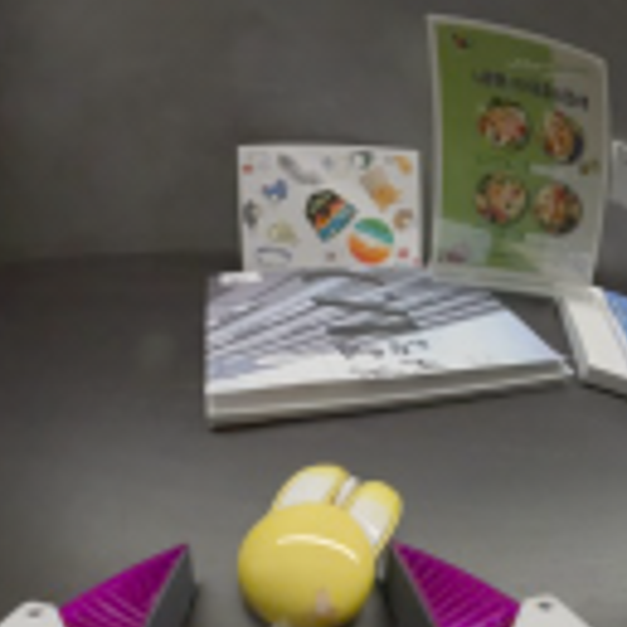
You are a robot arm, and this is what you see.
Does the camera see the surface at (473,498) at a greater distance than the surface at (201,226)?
no
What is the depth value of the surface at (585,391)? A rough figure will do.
320 millimetres
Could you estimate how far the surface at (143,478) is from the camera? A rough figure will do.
225 millimetres
